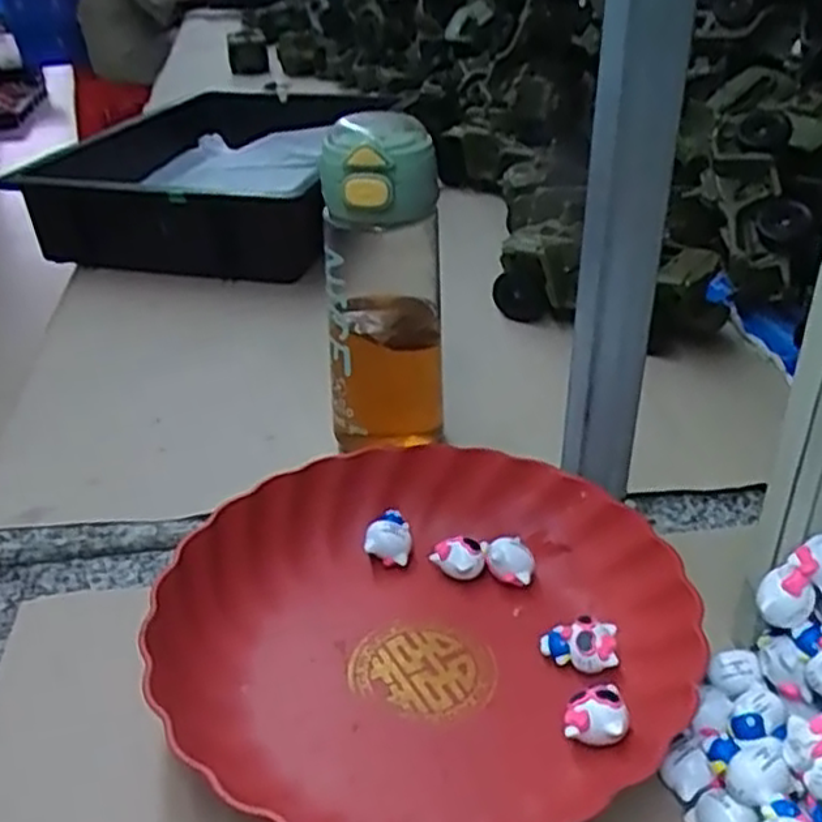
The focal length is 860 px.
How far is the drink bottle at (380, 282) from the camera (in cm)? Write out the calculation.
Edges: (375, 112), (392, 445)
Real size: about 20.7 cm
Size in pixels = sqrt((392 - 375)^2 + (445 - 112)^2) = 333 px
Distance = focal length * real size / size in pixels = 860 * 20.7 / 333 = 53.5 cm
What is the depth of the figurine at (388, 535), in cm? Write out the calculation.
Edges: (390, 509), (390, 567)
Real size: about 3.3 cm
Size in pixels = 567 - 509 = 58 px
Distance = focal length * real size / size in pixels = 860 * 3.3 / 58 = 48.9 cm
